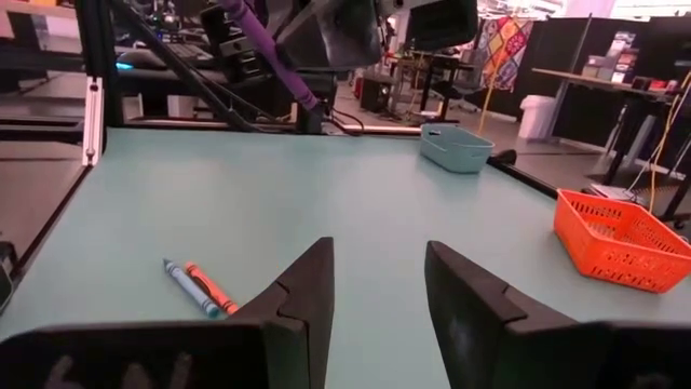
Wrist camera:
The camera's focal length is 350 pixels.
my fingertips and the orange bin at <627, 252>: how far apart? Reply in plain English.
Distance from the fingertips to the orange bin at <627, 252>: 41.0 centimeters.
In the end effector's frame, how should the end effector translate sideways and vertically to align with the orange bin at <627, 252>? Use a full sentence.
In the tool frame, pointing the fingers straight at the orange bin at <627, 252> calls for a shift of 29.8 centimeters right and 13.8 centimeters down.
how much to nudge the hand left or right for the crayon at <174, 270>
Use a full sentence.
In the left-right direction, the crayon at <174, 270> is displaced from the claw by 16.8 centimeters left.
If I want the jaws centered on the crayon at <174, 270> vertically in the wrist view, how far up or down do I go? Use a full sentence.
Looking through the wrist camera, the vertical separation between the gripper's forward line and the crayon at <174, 270> is 11.5 centimeters down.
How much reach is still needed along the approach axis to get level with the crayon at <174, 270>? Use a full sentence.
Measured along the approach axis, the fingertips are short of the crayon at <174, 270> by 17.2 centimeters.
